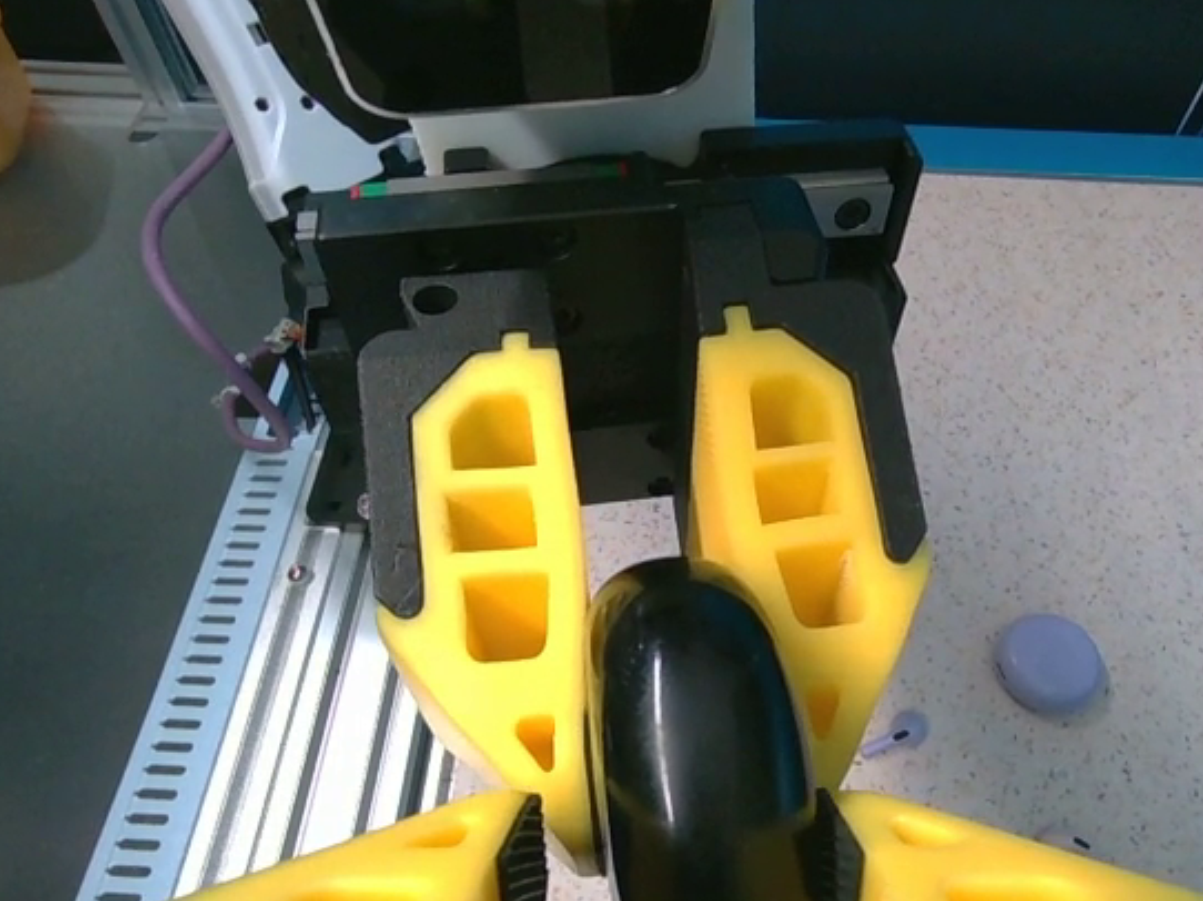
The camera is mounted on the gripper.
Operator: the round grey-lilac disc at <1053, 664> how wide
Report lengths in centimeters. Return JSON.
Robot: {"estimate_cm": 5.0}
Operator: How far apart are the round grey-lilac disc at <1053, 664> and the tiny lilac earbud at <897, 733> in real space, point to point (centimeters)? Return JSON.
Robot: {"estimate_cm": 8.4}
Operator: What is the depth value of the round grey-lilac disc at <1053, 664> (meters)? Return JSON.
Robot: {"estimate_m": 0.414}
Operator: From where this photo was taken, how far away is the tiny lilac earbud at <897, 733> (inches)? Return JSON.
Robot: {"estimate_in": 15.9}
